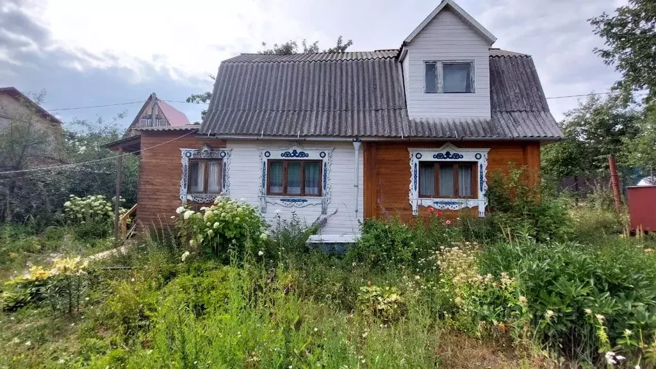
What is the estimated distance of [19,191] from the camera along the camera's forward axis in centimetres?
1017

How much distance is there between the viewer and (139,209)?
28.2 ft

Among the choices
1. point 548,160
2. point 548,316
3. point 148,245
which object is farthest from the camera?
point 548,160

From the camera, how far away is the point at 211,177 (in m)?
8.46

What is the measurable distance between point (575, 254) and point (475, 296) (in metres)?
1.15

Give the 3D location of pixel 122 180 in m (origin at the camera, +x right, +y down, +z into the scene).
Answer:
(-8.98, -0.15, 12.59)

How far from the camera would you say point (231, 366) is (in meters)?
2.36

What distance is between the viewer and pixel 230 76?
948 centimetres

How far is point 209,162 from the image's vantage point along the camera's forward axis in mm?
8484

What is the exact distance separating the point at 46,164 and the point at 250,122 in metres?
9.61

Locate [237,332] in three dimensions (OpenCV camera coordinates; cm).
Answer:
(-83, 136, 265)

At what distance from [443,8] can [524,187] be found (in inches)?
215

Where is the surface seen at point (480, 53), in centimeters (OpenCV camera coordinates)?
(434, -372, 817)

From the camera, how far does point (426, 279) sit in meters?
4.39

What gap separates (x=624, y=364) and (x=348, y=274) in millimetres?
3190

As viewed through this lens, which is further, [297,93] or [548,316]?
[297,93]

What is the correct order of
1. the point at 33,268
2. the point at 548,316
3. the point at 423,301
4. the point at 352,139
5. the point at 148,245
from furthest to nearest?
the point at 352,139 > the point at 148,245 > the point at 33,268 > the point at 423,301 > the point at 548,316

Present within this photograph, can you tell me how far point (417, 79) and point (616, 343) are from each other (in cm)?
719

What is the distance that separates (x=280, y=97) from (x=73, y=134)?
12621 millimetres

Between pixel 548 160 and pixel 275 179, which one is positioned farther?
pixel 548 160

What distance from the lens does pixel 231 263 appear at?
426cm

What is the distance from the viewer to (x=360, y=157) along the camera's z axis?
804cm

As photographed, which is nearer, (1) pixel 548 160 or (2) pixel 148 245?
(2) pixel 148 245
